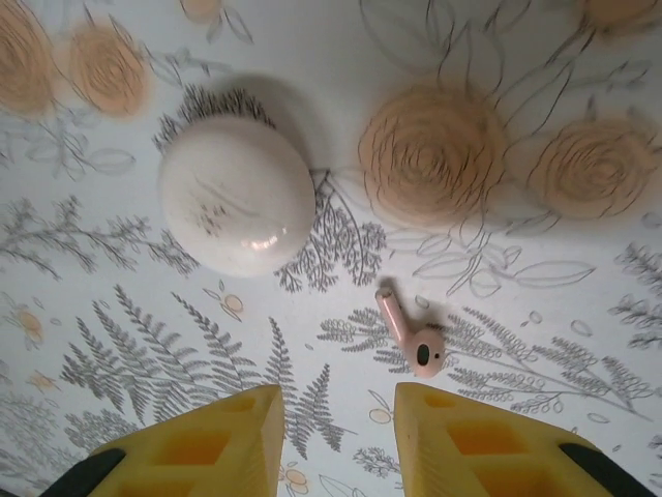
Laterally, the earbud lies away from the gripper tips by 28mm right.
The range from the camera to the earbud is 135mm.
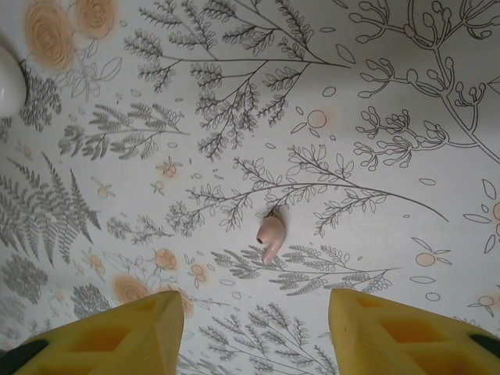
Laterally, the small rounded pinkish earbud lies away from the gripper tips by 10mm right.
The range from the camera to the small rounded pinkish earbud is 166mm.
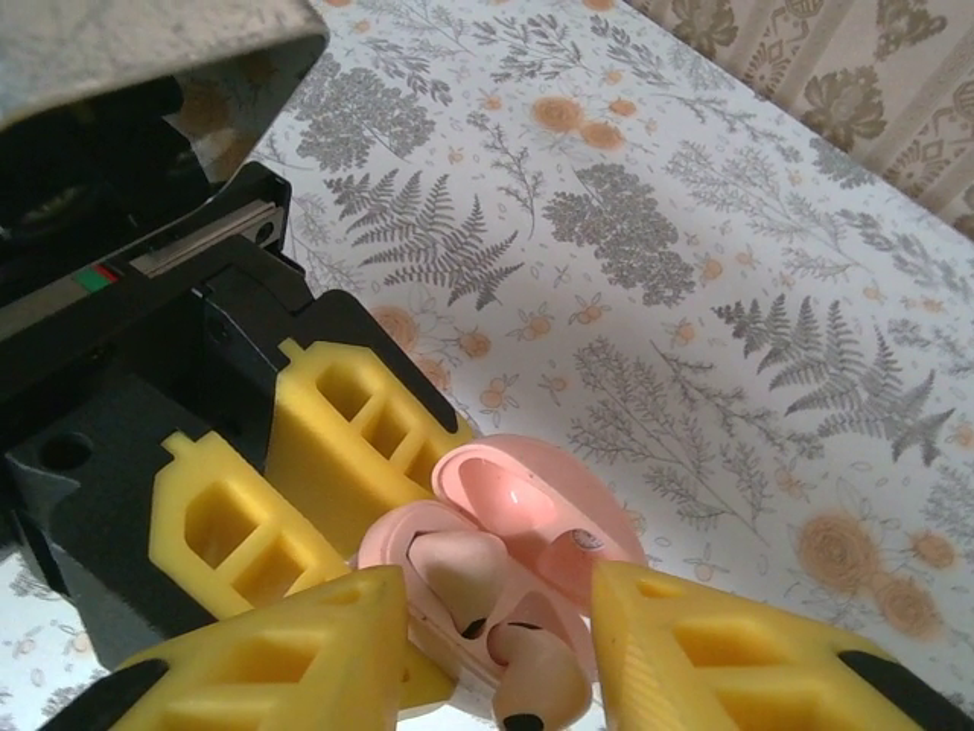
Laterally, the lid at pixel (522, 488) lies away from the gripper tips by 5mm right.
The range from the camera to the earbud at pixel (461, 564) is 95mm.
